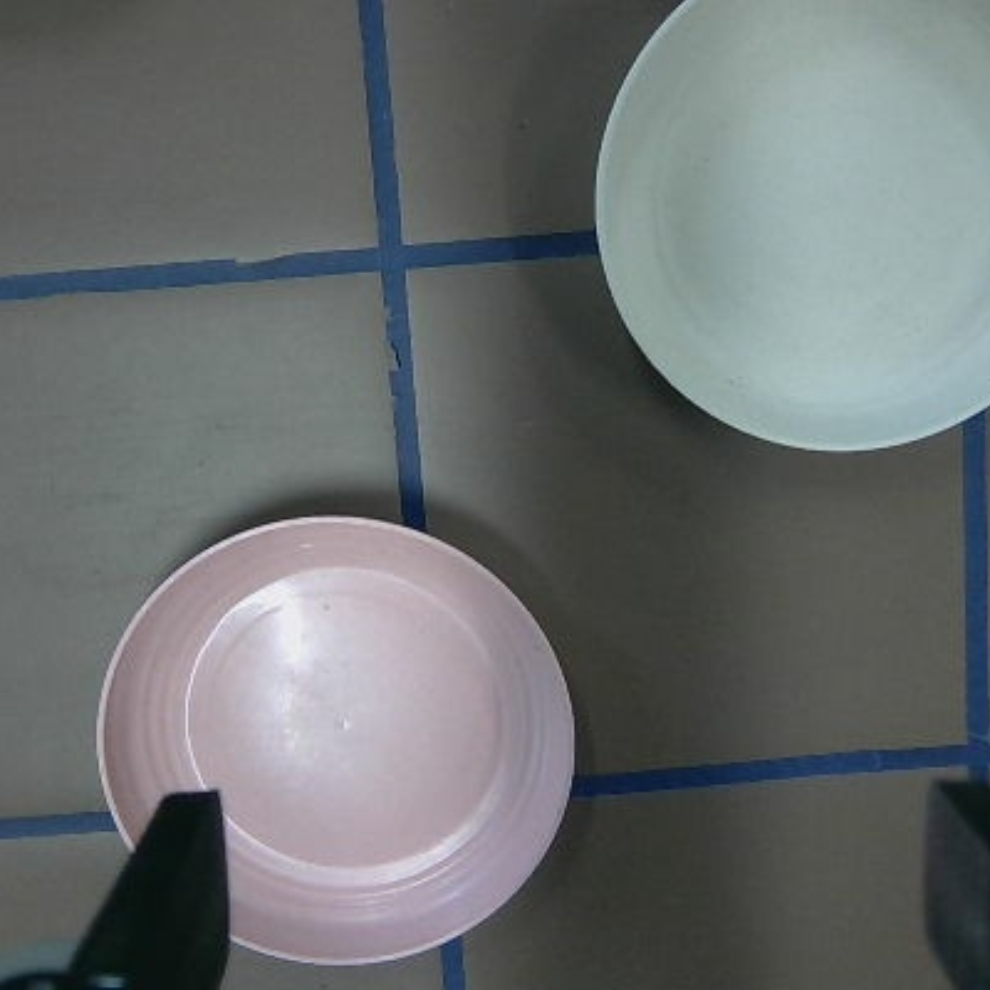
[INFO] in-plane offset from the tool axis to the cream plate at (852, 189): 13.8 cm to the right, then 10.8 cm up.
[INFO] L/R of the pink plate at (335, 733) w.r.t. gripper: Left.
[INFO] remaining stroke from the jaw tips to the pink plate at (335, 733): 33.9 cm.
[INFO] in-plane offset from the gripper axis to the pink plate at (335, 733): 7.9 cm to the left, then 13.0 cm down.
